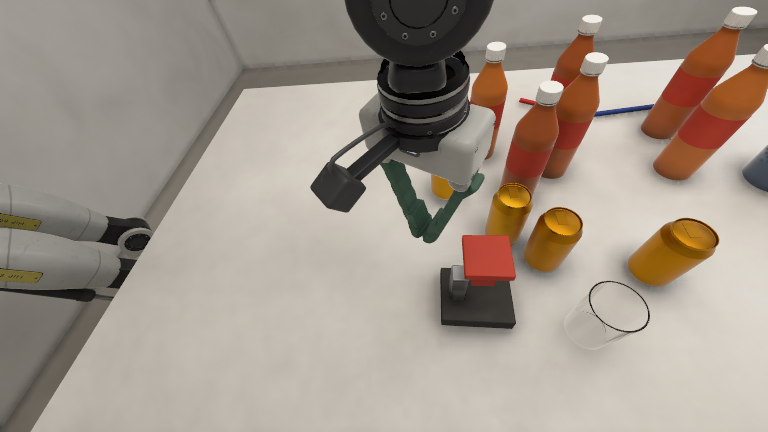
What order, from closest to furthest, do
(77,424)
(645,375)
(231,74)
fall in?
(645,375) → (77,424) → (231,74)

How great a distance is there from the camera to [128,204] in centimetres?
165.7

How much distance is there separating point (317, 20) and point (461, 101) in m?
2.574

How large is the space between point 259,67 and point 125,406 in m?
2.760

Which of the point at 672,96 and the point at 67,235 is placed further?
the point at 67,235

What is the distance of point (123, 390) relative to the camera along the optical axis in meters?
0.496

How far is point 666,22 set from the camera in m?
2.110

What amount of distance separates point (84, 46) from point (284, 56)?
4.433ft

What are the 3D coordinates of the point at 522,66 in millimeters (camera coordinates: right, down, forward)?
(981, -1059, 2167)

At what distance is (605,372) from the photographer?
430 millimetres

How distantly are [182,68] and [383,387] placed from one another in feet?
7.847

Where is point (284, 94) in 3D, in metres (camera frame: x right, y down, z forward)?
(-0.316, -0.386, 0.970)

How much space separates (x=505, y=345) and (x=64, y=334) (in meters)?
1.878

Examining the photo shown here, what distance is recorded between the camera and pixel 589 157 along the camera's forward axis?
665 millimetres

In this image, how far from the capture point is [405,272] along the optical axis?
0.558 meters

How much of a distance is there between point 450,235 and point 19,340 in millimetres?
1760

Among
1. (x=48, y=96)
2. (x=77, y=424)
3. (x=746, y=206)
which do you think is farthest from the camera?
(x=48, y=96)

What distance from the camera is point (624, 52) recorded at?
2.115 m

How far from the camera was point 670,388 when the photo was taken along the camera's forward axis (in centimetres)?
41.1

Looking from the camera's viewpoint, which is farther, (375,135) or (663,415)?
(663,415)

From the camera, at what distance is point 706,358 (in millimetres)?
426

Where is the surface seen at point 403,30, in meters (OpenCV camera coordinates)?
(0.010, -0.092, 0.151)
